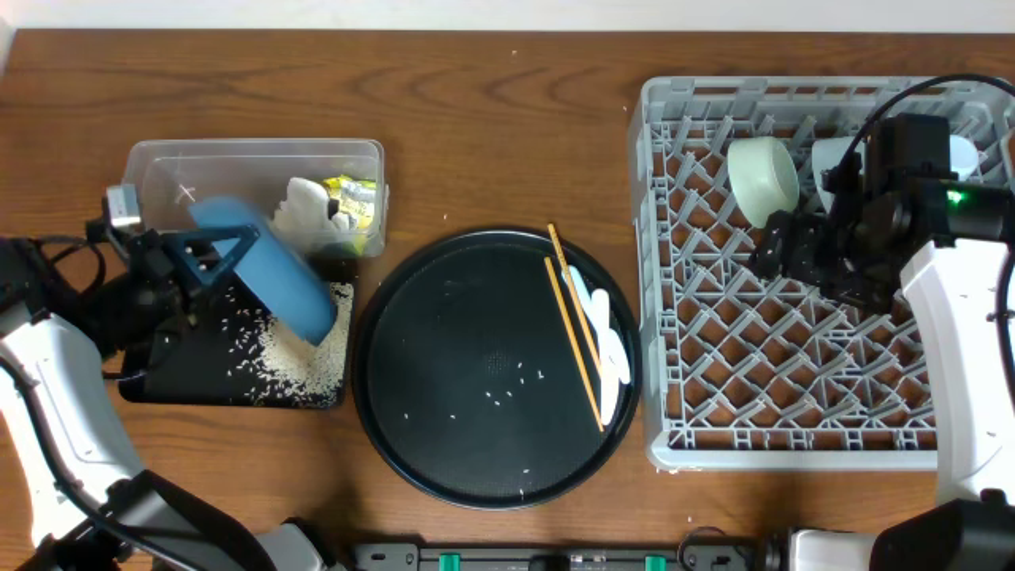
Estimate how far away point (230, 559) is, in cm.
42.4
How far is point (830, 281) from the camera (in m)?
0.667
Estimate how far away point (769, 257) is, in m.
0.699
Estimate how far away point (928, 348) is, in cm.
49.1
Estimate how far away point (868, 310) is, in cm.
69.2
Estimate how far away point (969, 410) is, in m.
0.437
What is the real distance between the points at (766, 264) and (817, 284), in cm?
5.0
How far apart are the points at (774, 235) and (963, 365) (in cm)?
26.8
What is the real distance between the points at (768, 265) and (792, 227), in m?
0.042
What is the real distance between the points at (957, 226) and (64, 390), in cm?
60.2
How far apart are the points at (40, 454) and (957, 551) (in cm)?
53.2
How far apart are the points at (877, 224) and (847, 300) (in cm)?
16.8
